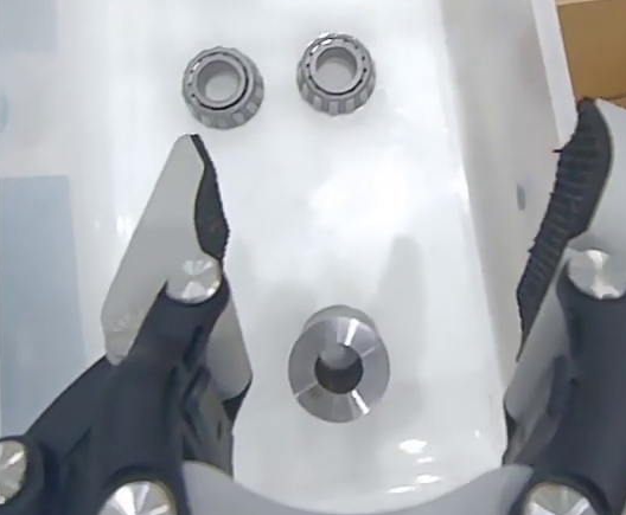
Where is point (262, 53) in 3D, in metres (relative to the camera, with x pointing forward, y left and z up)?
(0.274, 0.027, 0.100)

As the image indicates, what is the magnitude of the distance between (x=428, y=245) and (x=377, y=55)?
9.7 centimetres

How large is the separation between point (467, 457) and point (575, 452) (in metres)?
0.219

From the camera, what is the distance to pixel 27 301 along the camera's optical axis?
20.5 cm

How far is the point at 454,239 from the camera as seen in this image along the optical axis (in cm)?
27.0

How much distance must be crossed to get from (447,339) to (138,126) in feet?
0.586

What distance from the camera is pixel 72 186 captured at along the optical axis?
0.279m

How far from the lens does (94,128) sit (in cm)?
27.9

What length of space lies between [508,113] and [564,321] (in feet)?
0.523

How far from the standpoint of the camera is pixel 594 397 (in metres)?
0.072

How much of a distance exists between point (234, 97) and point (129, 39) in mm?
67

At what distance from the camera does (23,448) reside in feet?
0.275

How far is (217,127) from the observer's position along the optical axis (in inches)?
10.74

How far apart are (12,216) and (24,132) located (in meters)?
0.032

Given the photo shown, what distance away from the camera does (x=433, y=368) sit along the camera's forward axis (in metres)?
0.272

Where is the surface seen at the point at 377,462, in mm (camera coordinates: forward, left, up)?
(275, -29, -91)

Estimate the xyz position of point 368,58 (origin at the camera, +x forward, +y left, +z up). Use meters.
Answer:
(0.256, -0.024, 0.093)

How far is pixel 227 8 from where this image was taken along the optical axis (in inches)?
10.84

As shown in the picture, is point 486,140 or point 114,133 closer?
point 486,140
